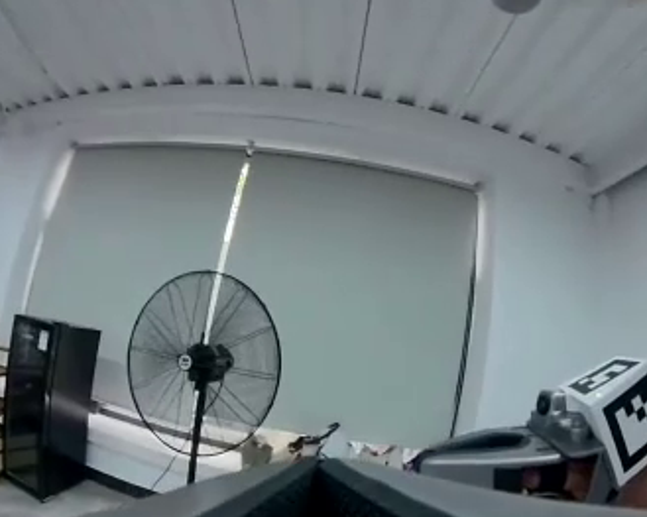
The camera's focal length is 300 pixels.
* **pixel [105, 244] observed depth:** 6.8 feet
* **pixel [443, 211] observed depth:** 7.2 feet
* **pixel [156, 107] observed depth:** 6.8 feet
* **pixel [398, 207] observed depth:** 7.2 feet
